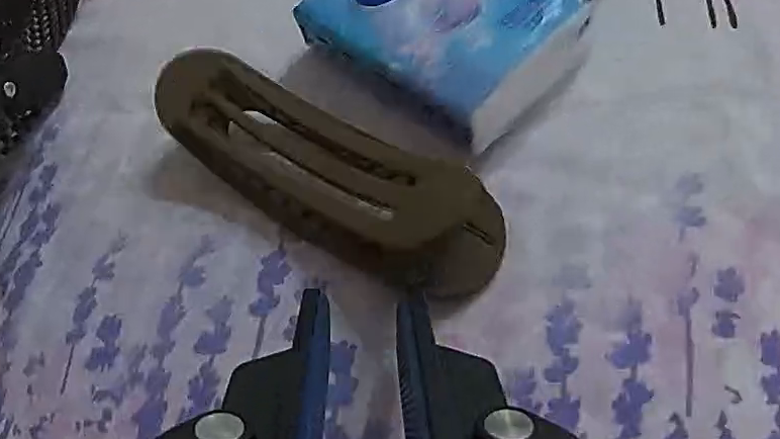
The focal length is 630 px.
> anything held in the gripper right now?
No, the jaws are open with nothing between them.
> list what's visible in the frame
A brown hair clip, a blue pack, a floral-print cloth, two gripper jaws, and part of a dark object at the upper left.
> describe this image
A wrist camera view shows open black and blue gripper jaws pointing at a brown claw hair clip, with a blue pack behind it, on white fabric printed with purple flowers.
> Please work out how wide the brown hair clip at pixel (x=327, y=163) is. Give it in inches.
1.2 inches
